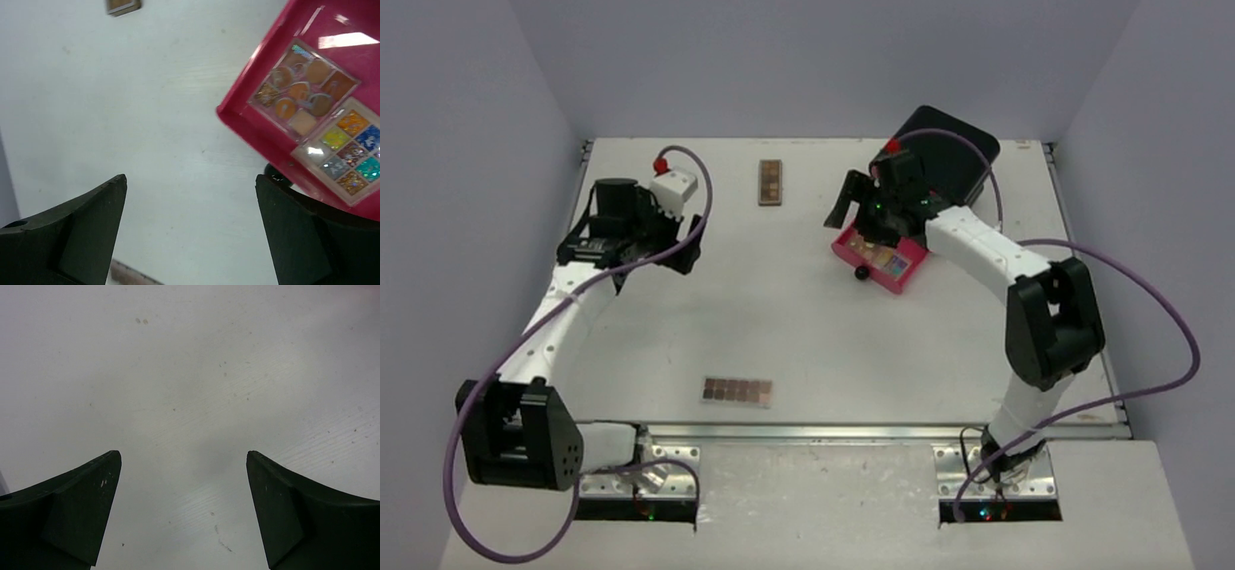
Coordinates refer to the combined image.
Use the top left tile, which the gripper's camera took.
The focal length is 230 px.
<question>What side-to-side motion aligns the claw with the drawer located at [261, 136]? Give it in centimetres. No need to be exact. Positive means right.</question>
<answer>+7</answer>
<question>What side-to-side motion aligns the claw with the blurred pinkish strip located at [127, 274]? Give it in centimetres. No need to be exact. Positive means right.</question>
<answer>-11</answer>
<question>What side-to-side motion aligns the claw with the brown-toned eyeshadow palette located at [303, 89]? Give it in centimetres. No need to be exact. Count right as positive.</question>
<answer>+10</answer>
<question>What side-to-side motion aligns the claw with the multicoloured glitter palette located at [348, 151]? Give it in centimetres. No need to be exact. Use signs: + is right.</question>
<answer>+14</answer>
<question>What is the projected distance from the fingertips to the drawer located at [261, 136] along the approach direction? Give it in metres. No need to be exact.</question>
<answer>0.08</answer>
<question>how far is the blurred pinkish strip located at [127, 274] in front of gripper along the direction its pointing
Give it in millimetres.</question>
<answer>21</answer>
